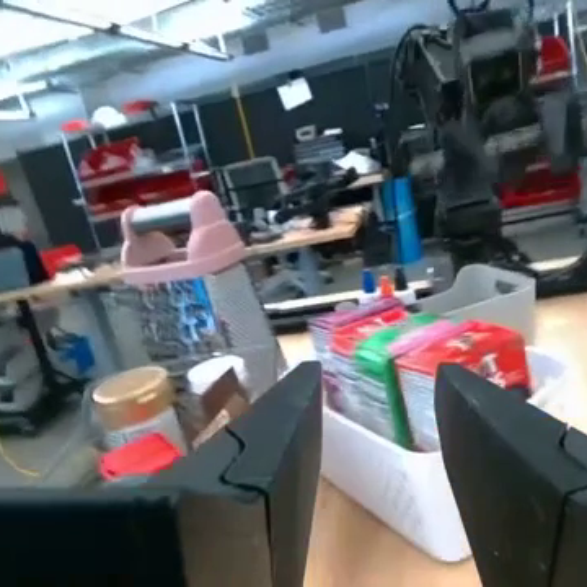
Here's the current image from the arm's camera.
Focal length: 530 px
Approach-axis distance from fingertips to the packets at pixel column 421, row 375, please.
17.9 cm
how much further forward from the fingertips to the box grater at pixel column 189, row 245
35.6 cm
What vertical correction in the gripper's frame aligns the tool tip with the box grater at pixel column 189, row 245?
6.0 cm down
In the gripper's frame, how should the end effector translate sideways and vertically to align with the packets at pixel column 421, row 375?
4.0 cm to the right, 9.3 cm down
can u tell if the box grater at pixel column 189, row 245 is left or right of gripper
left
